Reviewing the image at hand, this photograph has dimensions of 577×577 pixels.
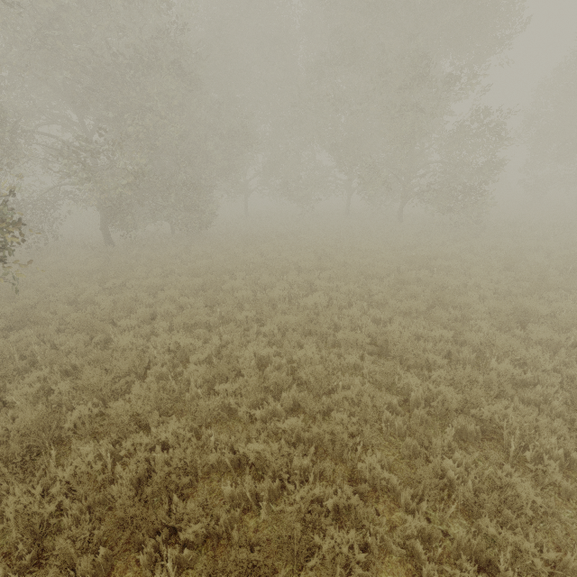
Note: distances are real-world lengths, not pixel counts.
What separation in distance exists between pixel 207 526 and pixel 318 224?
1963 centimetres

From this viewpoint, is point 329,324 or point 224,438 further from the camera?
point 329,324

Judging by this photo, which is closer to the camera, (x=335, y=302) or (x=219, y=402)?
(x=219, y=402)

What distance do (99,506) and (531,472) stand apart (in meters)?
5.83

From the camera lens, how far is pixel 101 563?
3.16 m

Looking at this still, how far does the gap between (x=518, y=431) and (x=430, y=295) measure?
494cm

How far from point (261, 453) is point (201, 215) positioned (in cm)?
1723

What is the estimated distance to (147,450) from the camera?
446 cm

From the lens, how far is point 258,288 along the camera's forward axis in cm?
1074

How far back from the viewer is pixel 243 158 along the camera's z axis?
20.9 metres

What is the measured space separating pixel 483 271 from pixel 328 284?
551 cm

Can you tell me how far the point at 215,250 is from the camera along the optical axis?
53.2 feet

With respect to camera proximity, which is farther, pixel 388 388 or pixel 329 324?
pixel 329 324

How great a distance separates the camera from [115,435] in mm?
4473

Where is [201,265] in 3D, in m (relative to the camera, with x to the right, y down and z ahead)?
(-4.06, -1.07, 13.48)

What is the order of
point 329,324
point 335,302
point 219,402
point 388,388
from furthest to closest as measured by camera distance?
point 335,302
point 329,324
point 388,388
point 219,402

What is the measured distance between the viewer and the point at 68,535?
11.3 ft

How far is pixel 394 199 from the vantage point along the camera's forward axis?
895 inches

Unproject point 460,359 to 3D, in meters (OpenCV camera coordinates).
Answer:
(3.61, 1.49, 6.06)

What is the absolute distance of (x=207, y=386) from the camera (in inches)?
241

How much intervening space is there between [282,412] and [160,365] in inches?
124

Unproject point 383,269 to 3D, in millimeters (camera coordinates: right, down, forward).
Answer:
(3542, -722, 10742)

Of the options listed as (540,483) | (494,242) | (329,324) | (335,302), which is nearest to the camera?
(540,483)
